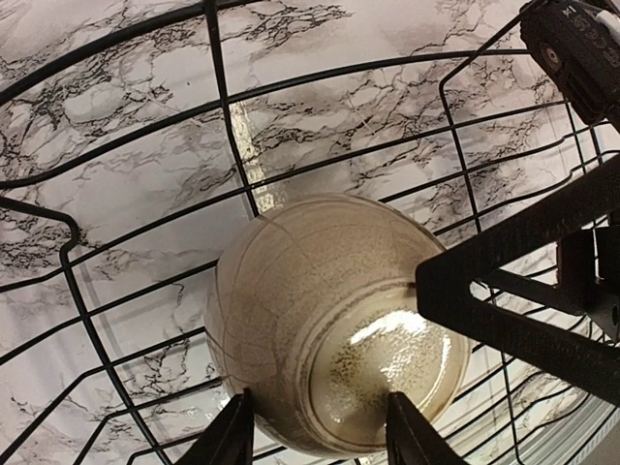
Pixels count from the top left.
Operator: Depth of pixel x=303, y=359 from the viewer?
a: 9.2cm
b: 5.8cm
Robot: a: 9.2cm
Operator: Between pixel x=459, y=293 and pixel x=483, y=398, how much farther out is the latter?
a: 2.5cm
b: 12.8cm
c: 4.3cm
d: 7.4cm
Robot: b: 12.8cm
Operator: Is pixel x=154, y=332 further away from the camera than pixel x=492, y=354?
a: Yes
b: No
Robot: b: No
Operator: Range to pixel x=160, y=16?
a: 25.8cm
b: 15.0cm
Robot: b: 15.0cm
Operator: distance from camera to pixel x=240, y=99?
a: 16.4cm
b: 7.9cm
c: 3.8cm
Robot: a: 16.4cm
